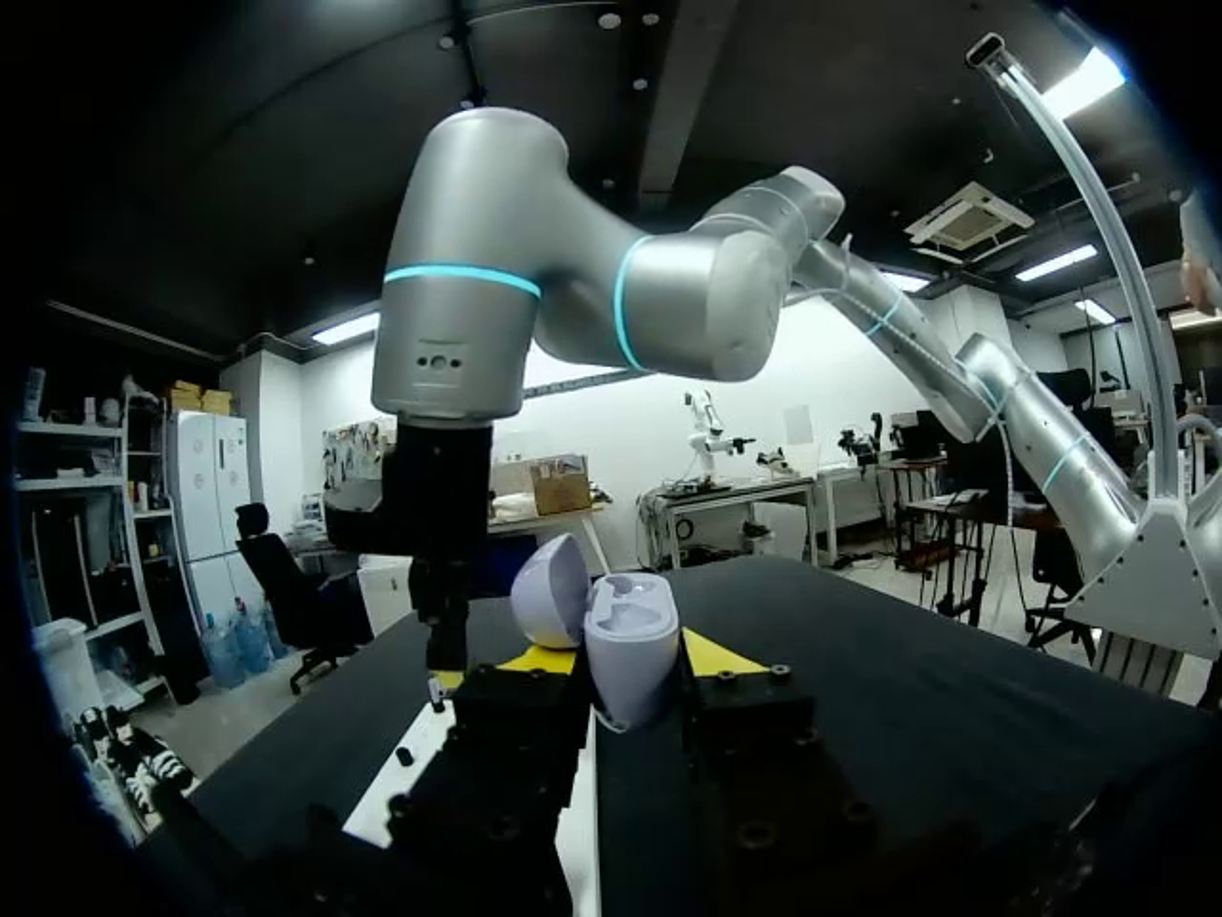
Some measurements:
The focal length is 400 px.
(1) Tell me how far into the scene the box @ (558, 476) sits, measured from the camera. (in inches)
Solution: About 97.3 in
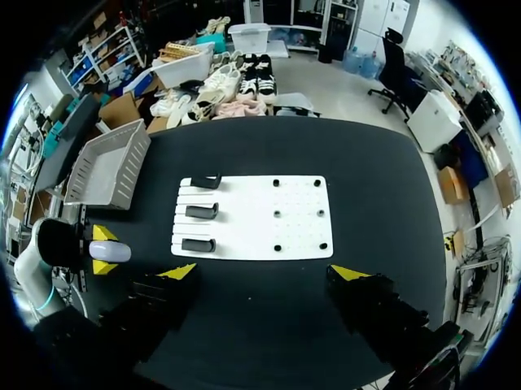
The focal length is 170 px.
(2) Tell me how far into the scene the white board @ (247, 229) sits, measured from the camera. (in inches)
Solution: About 11.8 in
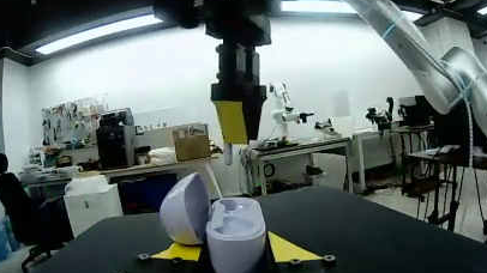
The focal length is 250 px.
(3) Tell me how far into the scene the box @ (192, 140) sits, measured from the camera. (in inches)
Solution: About 97.4 in
